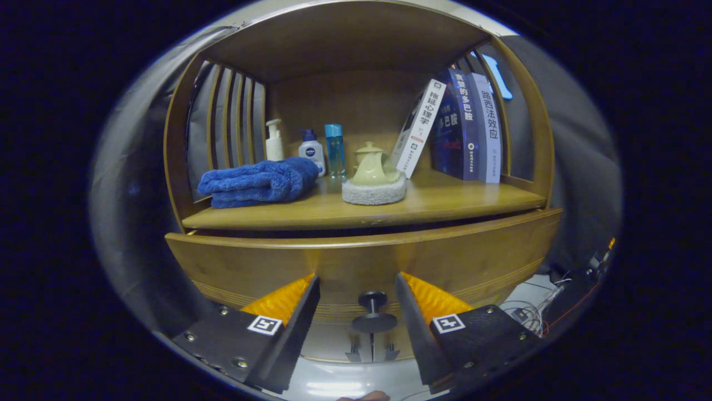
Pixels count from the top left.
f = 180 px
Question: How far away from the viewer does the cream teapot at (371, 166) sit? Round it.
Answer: 21 cm

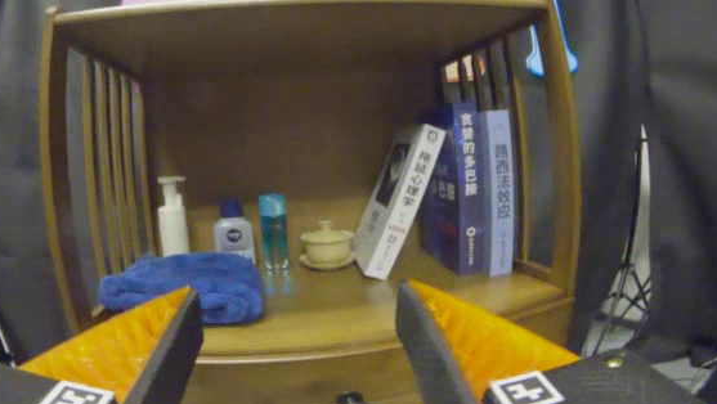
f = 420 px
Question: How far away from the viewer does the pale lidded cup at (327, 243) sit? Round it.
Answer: 65 cm

